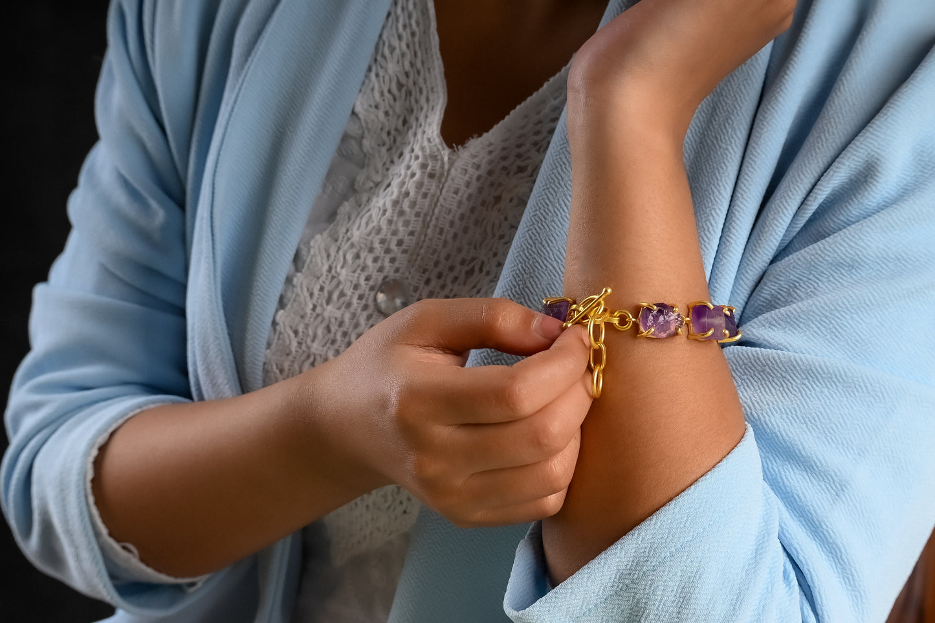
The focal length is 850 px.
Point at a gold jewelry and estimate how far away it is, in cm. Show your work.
Location: (643, 322)
Edges: (542, 312), (735, 322)
Apparent size = √((735 - 542)² + (322 - 312)²) = 193 px
Actual size ≈ 8.7 cm
Depth = focal length · actual size / apparent size = 850 · 8.7 / 193 = 38.3 cm
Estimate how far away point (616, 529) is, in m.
0.38
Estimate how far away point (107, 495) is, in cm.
52.7
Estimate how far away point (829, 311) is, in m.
0.41
